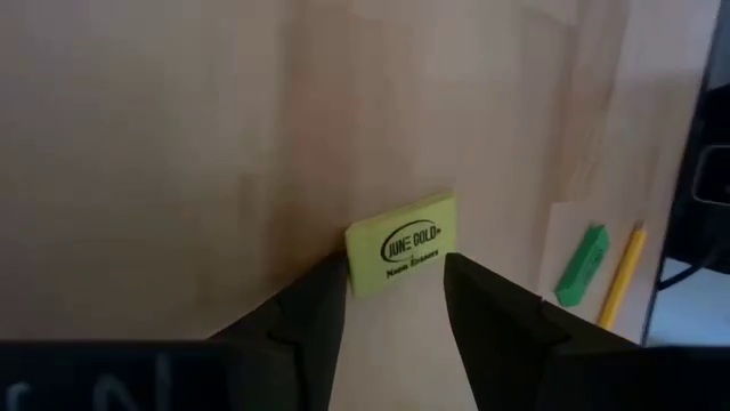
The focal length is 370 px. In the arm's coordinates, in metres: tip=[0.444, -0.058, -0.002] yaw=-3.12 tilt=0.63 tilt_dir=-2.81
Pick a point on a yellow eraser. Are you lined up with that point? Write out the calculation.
Yellow eraser: at (396, 241)
Where the gripper would land if lowered straight down: (395, 270)
Offset right in the image ~ -0.001 m
Offset up in the image ~ 0.009 m
Image right, in the arm's axes = (cos(yaw), sin(yaw)) = (cos(-3.12), sin(-3.12)) = (-1.000, -0.022)
Image up, in the arm's axes = (-sin(yaw), cos(yaw)) = (0.022, -1.000)
Move = offset right * image right + offset up * image up = -0.001 * (-1.000, -0.022) + 0.009 * (0.022, -1.000) = (0.001, -0.009) m
Target = tip + move = (0.444, -0.058) + (0.001, -0.009) = (0.445, -0.067) m
Distance to move = sqrt(0.001**2 + (-0.009)**2) = 0.009 m
Lined up (within 0.02 m)? 0.009 < 0.02, so yes
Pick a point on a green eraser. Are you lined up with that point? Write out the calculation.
Green eraser: at (582, 268)
Where the gripper would land if lowered straight down: (395, 270)
Offset right in the image ~ 0.133 m
Offset up in the image ~ -0.028 m
Image right, in the arm's axes = (cos(yaw), sin(yaw)) = (cos(-3.12), sin(-3.12)) = (-1.000, -0.022)
Image up, in the arm's axes = (-sin(yaw), cos(yaw)) = (0.022, -1.000)
Move = offset right * image right + offset up * image up = 0.133 * (-1.000, -0.022) + (-0.028) * (0.022, -1.000) = (-0.134, 0.025) m
Target = tip + move = (0.444, -0.058) + (-0.134, 0.025) = (0.310, -0.033) m
Distance to move = sqrt((-0.134)**2 + 0.025**2) = 0.136 m
Lined up (within 0.02 m)? 0.136 >= 0.02, so no
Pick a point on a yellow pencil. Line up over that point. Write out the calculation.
Yellow pencil: at (627, 267)
Where the gripper would land if lowered straight down: (395, 270)
Offset right in the image ~ 0.205 m
Offset up in the image ~ -0.042 m
Image right, in the arm's axes = (cos(yaw), sin(yaw)) = (cos(-3.12), sin(-3.12)) = (-1.000, -0.022)
Image up, in the arm's axes = (-sin(yaw), cos(yaw)) = (0.022, -1.000)
Move = offset right * image right + offset up * image up = 0.205 * (-1.000, -0.022) + (-0.042) * (0.022, -1.000) = (-0.206, 0.037) m
Target = tip + move = (0.444, -0.058) + (-0.206, 0.037) = (0.238, -0.021) m
Distance to move = sqrt((-0.206)**2 + 0.037**2) = 0.209 m
Already lined up (within 0.02 m)? 0.209 >= 0.02, so no
